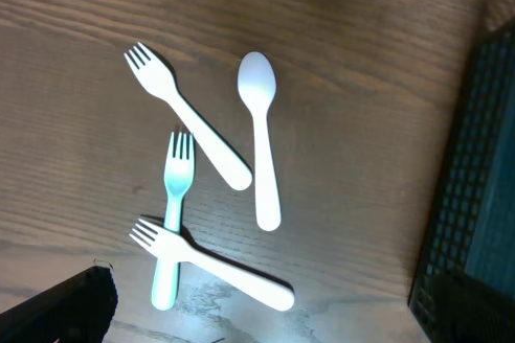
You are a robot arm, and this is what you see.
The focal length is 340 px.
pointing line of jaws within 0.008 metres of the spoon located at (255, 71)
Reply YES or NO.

NO

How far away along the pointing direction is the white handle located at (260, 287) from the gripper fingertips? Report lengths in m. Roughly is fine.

Around 0.16 metres

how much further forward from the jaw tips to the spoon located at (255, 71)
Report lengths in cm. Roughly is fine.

Around 24 centimetres

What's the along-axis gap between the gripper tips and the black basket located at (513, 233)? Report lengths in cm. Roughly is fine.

Around 19 centimetres

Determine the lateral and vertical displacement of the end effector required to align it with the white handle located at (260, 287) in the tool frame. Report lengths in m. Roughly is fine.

0.01 metres left; 0.17 metres down

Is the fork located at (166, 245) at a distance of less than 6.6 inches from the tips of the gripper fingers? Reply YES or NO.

NO

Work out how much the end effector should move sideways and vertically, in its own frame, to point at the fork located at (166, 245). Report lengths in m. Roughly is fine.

0.09 metres left; 0.12 metres down

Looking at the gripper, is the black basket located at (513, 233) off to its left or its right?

Right

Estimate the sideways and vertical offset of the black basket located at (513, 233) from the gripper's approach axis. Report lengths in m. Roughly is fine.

0.23 metres right; 0.13 metres down

